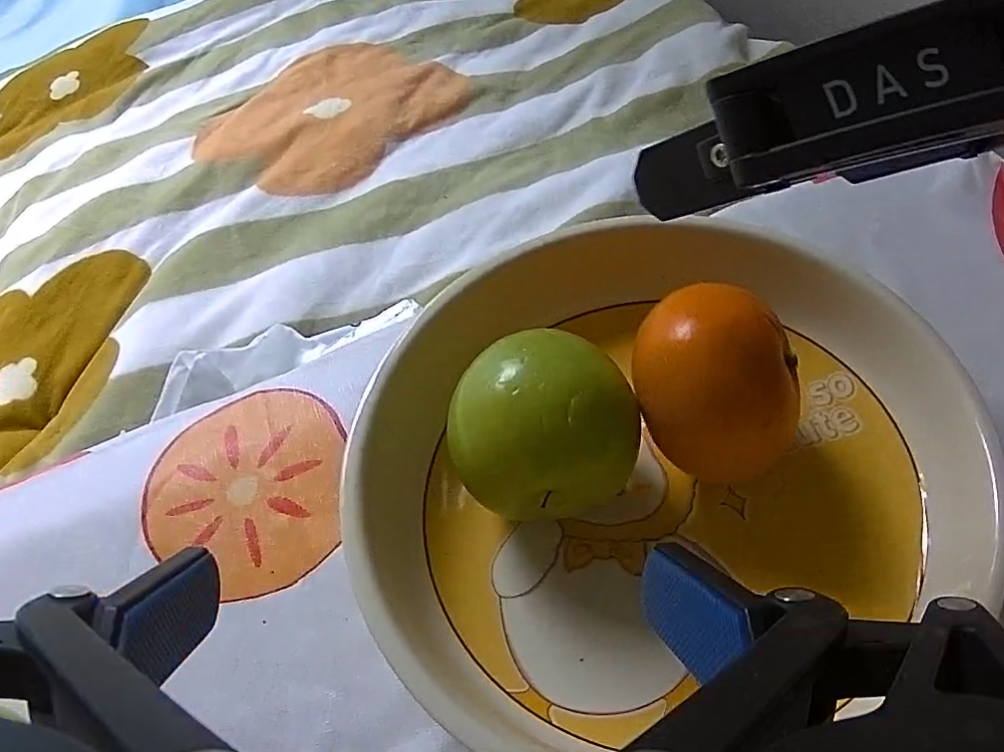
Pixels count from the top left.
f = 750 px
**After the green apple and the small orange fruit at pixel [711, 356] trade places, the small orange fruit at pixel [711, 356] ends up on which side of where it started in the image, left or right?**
left

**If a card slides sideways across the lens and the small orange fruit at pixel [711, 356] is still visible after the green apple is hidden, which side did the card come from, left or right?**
left

